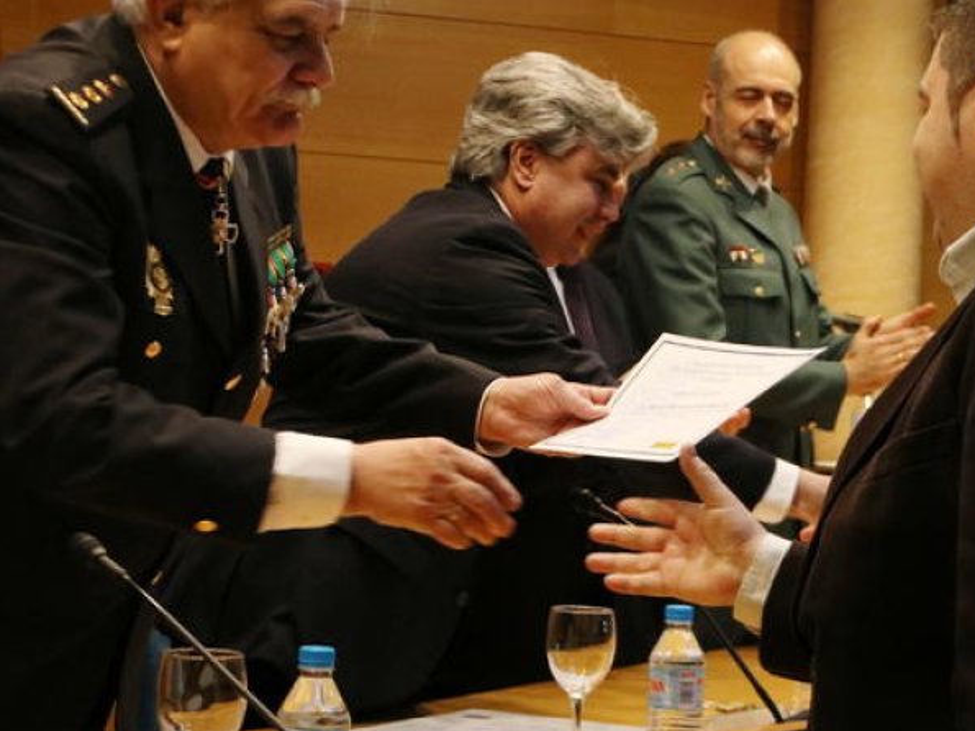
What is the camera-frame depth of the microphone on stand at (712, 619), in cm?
250.4
